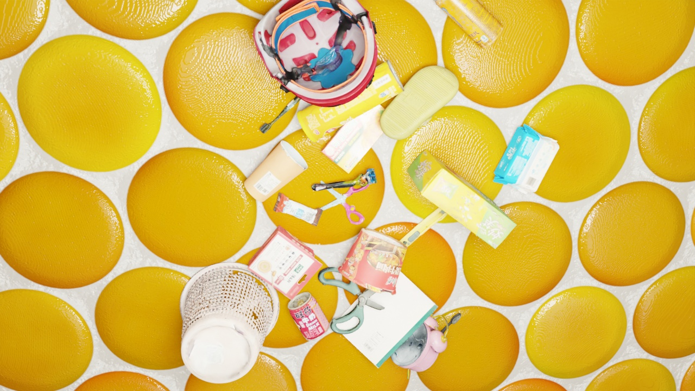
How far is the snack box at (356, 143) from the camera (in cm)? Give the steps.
Edge pixels: (382, 106), (334, 162)
Actual size parallel to the image plane ≈ 15.6 cm
Size in pixels = sqrt((382 - 334)^2 + (162 - 106)^2) = 74 px
Focal length ≈ 500 px
Depth = focal length * actual size / size in pixels = 500 * 15.6 / 74 = 105.4 cm
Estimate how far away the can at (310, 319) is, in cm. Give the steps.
Edge pixels: (296, 295), (320, 336)
Actual size parallel to the image plane ≈ 10.9 cm
Size in pixels = sqrt((320 - 296)^2 + (336 - 295)^2) = 48 px
Depth = focal length * actual size / size in pixels = 500 * 10.9 / 48 = 113.5 cm
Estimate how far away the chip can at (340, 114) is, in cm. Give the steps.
Edge pixels: (303, 130), (396, 76)
Actual size parallel to the image plane ≈ 21.7 cm
Size in pixels = sqrt((396 - 303)^2 + (130 - 76)^2) = 108 px
Depth = focal length * actual size / size in pixels = 500 * 21.7 / 108 = 100.5 cm
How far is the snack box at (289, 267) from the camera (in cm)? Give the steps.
Edge pixels: (262, 246), (308, 281)
Actual size parallel to the image plane ≈ 13.1 cm
Size in pixels = sqrt((308 - 262)^2 + (281 - 246)^2) = 58 px
Depth = focal length * actual size / size in pixels = 500 * 13.1 / 58 = 112.9 cm
